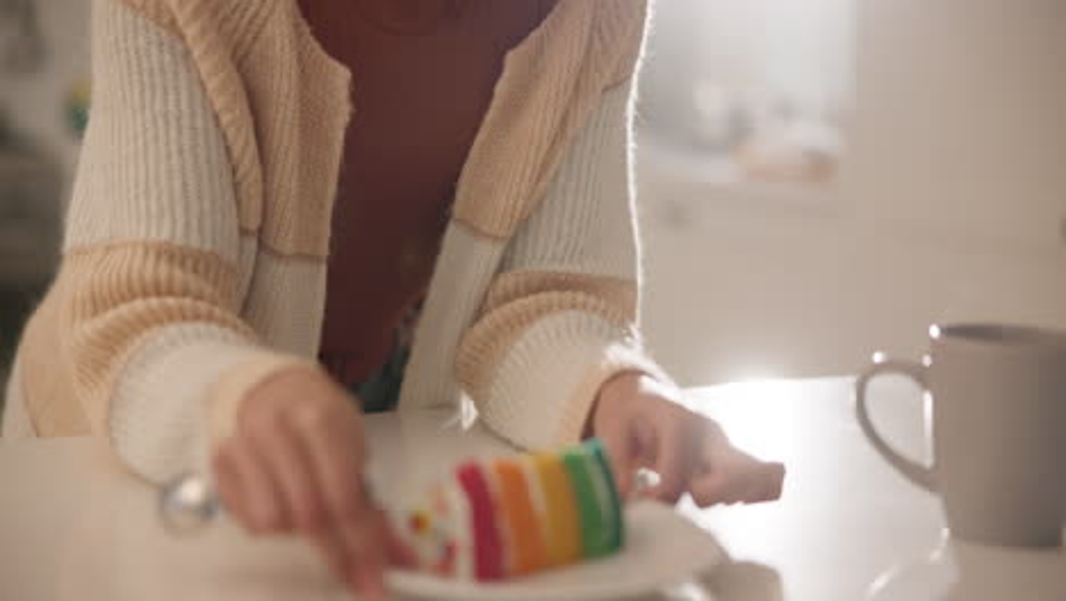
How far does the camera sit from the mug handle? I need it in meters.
Around 1.01m.
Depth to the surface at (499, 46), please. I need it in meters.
Around 1.23m.
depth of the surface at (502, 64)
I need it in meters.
Around 1.23m.
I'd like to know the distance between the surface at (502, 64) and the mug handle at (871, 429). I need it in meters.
Around 0.34m.
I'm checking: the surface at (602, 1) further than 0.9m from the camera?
Yes.
